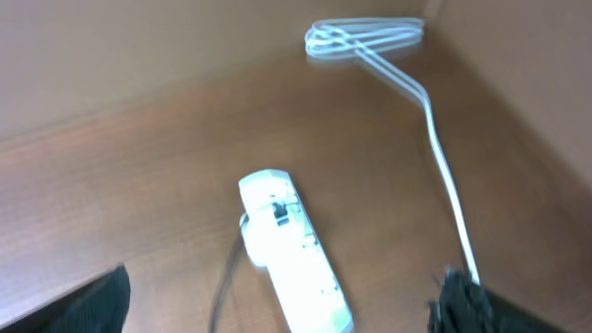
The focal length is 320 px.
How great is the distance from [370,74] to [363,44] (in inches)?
2.52

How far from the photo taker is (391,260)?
38.9 centimetres

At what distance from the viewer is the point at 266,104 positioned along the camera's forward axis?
49.9 cm

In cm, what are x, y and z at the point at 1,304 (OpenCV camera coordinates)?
(-33.3, 15.6, 34.9)

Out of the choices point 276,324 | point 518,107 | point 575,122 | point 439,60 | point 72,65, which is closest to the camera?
point 276,324

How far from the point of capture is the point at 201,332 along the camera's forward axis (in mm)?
344

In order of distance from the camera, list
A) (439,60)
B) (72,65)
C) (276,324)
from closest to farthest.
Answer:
(276,324) → (72,65) → (439,60)

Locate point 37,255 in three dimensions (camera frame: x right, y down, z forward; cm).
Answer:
(-31.4, 10.9, 37.6)

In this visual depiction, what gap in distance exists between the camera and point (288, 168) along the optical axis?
446 mm

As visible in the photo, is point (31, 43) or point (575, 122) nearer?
point (31, 43)

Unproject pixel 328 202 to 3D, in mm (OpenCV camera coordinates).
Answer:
(42, 47, 423)

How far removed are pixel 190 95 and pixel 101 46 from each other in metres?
0.137

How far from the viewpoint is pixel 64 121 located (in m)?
0.467

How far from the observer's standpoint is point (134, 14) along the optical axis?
15.29 inches

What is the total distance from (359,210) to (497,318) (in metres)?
0.351

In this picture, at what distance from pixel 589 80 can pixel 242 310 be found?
505 mm

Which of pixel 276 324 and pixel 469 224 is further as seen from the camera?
pixel 469 224

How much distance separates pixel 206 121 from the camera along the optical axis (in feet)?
1.577

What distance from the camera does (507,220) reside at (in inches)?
16.59

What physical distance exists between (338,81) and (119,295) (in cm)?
48.8

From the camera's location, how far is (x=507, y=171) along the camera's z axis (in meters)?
0.458

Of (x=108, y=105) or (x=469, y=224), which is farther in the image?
(x=108, y=105)

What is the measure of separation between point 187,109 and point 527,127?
519 millimetres
